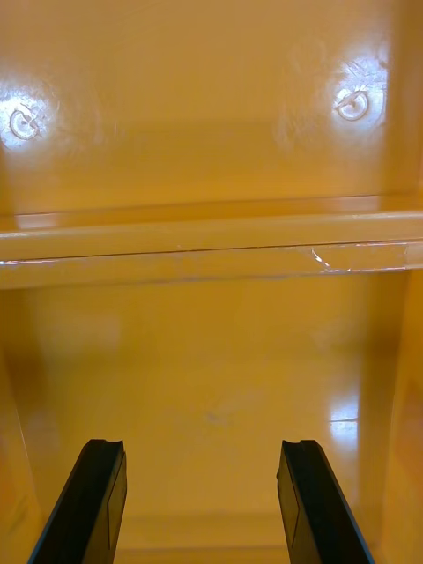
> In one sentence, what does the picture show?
The picture shows two dark gripper fingers in front of a shiny yellow-orange structure with a ledge running across it.
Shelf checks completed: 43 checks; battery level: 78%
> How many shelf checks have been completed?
43 shelf checks have been completed.
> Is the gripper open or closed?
It is open.
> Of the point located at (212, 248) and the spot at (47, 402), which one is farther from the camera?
the spot at (47, 402)
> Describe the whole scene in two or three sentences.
A glossy yellow-orange surface fills the view, with a horizontal ledge crossing it and recessed panels above and below. Two raised ring-shaped marks sit near the top, among shiny reflections and light scuffs. Two dark gripper fingers reach in from the bottom edge.
